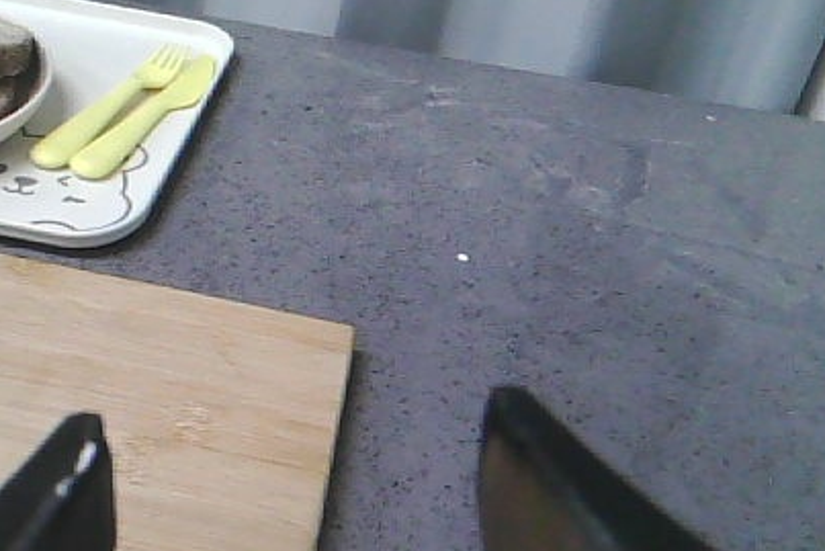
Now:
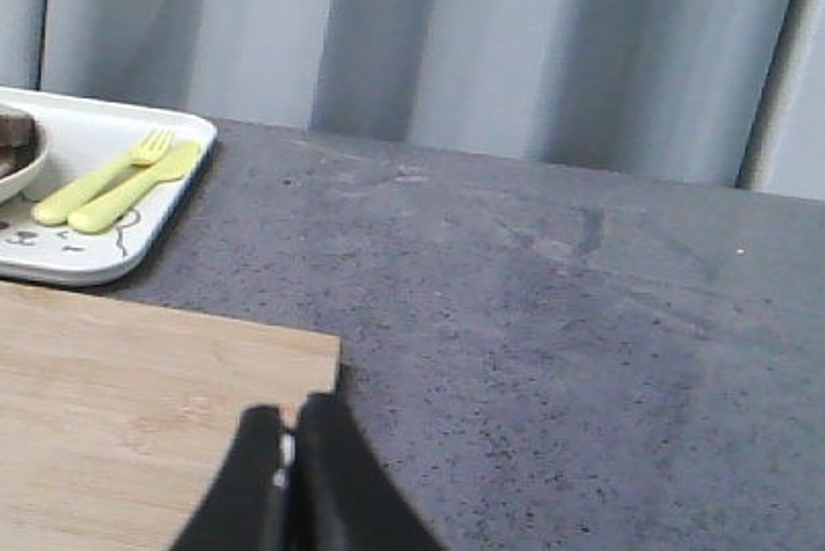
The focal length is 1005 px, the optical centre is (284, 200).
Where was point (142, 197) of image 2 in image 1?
[150, 131]
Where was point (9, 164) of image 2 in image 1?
[7, 97]
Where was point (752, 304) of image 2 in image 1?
[802, 270]
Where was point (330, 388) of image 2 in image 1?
[340, 397]
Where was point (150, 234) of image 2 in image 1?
[157, 181]
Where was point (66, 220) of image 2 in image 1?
[67, 163]
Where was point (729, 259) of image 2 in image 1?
[782, 210]
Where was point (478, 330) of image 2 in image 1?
[503, 306]
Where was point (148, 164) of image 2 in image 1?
[159, 88]
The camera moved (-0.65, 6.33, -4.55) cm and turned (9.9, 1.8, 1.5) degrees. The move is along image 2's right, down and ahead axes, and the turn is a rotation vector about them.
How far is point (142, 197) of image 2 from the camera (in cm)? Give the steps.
In image 1: (150, 131)
Lens distortion: small
Corrected for the turn = (150, 131) rotated by (-9.9, -1.8, -1.5) degrees = (118, 309)
Disparity in y = 309 - 197 = 112 px
Pixels from centre = 309 - 200 = 109 px
Depth = (focal length * move down - pixels from centre * move ahead) / disparity = (1005 * 6.33 - 109 * (-4.55)) / 112 = (6361.65 - (-495.95)) / 112 = 6857.6 / 112 = 61.2 cm
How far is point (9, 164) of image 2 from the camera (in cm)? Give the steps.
In image 1: (7, 97)
Lens distortion: small
Corrected for the turn = (7, 97) rotated by (-9.9, -1.8, -1.5) degrees = (-27, 279)
Disparity in y = 279 - 164 = 115 px
Pixels from centre = 279 - 200 = 79 px
Depth = (focal length * move down - pixels from centre * move ahead) / disparity = (1005 * 6.33 - 79 * (-4.55)) / 115 = (6361.65 - (-359.45)) / 115 = 6721.1 / 115 = 58.4 cm
